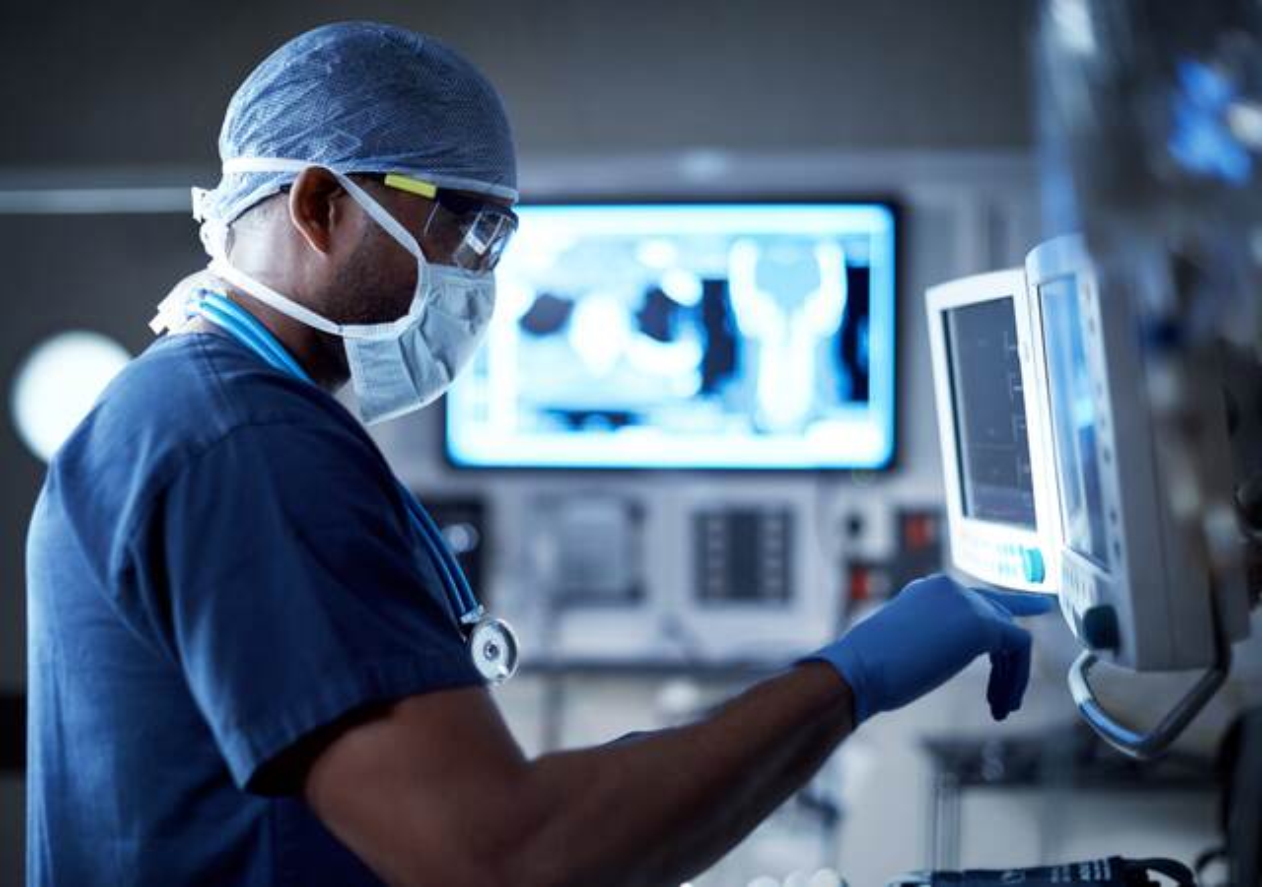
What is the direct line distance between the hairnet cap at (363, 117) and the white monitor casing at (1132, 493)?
about 0.69m
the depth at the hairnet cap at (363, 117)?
about 1.81m
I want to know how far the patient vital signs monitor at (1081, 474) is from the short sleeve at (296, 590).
about 0.57m
